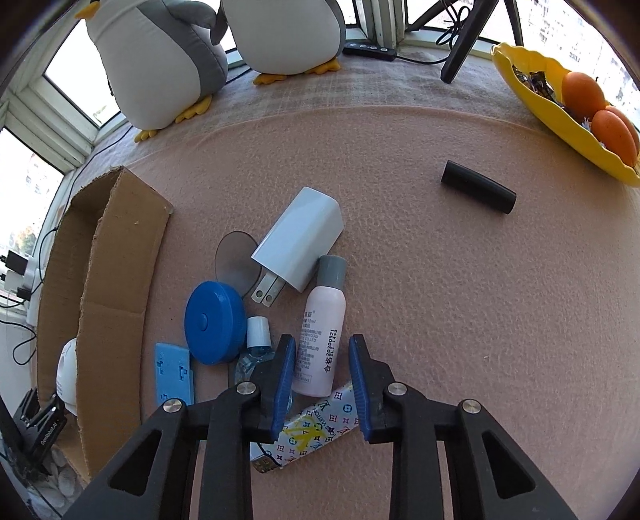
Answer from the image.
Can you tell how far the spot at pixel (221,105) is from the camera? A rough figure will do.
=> 9 in
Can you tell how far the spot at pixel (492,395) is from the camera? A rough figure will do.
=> 4 in
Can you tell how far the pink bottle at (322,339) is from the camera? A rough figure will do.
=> 4 in
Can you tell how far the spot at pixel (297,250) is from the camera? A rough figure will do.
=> 4 in
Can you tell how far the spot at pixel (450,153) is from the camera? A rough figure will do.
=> 6 in
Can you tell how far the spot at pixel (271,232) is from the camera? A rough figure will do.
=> 5 in
